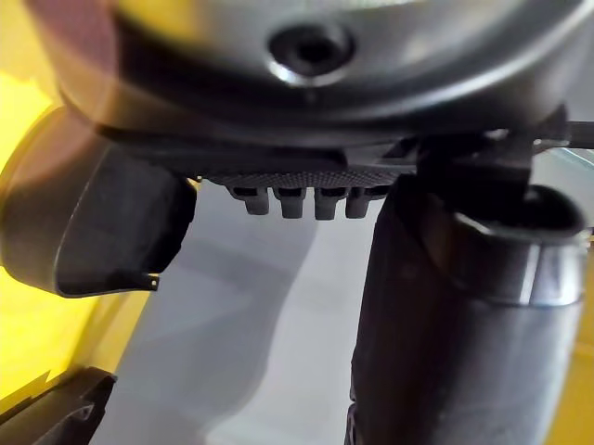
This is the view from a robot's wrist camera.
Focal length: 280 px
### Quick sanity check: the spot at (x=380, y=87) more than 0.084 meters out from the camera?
no

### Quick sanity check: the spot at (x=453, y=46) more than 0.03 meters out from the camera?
yes

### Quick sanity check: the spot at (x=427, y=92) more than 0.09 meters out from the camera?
no

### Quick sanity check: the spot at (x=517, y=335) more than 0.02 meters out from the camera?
yes

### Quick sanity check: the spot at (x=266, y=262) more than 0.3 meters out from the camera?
yes

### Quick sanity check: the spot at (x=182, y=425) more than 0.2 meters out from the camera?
yes

